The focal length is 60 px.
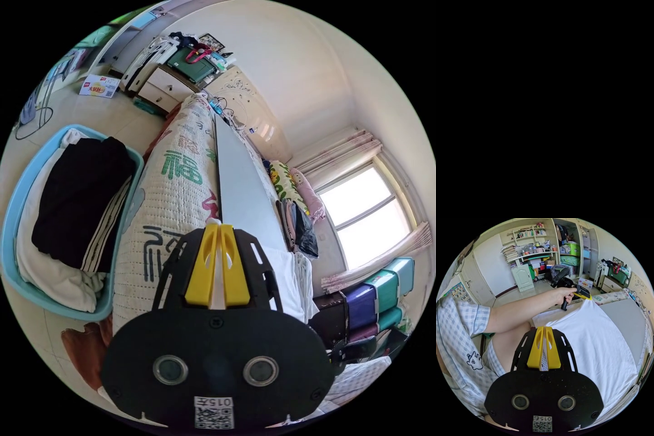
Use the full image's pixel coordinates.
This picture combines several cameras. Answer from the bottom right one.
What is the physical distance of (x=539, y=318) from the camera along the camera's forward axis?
15.88 inches

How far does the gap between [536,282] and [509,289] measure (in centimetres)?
140.2

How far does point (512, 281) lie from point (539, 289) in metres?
1.554

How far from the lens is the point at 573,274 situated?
2206 mm

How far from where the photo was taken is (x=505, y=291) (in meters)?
2.578

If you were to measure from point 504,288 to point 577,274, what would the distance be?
3644 mm

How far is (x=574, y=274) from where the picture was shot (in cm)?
216.5

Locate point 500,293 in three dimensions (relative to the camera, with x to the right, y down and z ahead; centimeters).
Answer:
(-228.1, -184.0, 253.9)

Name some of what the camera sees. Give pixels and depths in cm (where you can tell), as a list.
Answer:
- small white cabinet [522, 276]: 177.2 cm
- grey board [629, 327]

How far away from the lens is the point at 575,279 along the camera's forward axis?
2334 mm

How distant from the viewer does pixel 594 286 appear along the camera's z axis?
1.706 meters

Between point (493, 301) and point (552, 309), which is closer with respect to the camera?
point (552, 309)

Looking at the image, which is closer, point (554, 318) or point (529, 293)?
point (554, 318)

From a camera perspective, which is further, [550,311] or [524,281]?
[524,281]

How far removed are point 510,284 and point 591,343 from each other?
3.632 m

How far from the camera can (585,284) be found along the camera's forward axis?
6.090 ft

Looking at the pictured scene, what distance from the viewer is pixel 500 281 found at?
6.617 ft

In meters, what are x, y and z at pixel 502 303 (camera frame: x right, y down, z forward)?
(-1.773, -1.073, 2.147)
